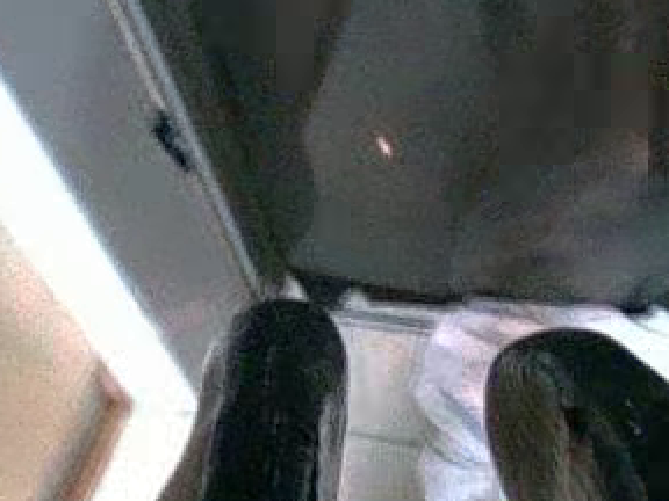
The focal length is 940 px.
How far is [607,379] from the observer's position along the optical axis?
0.269 ft

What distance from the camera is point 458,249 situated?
865 millimetres

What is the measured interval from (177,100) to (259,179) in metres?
0.103

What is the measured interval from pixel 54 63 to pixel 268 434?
63.9cm

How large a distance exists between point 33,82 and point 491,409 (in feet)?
1.980

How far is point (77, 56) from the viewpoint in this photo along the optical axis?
69.0 centimetres

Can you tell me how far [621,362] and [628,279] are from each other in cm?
79.9

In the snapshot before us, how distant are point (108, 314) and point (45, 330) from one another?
5.8cm

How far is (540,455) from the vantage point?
3.42 inches

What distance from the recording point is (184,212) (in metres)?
0.866

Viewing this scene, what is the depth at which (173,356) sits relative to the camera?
88.4cm

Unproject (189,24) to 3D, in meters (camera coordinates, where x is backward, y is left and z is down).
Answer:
(-0.718, 0.109, -0.169)

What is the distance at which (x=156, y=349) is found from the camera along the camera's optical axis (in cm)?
86.6

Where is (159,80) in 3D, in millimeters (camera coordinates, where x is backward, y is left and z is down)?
(-775, 142, -138)

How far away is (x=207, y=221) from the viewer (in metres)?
0.901

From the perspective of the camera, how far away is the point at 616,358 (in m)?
0.086

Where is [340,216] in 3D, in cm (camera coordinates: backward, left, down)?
(-86.1, -0.6, -3.0)

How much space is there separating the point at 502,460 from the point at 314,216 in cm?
76.7
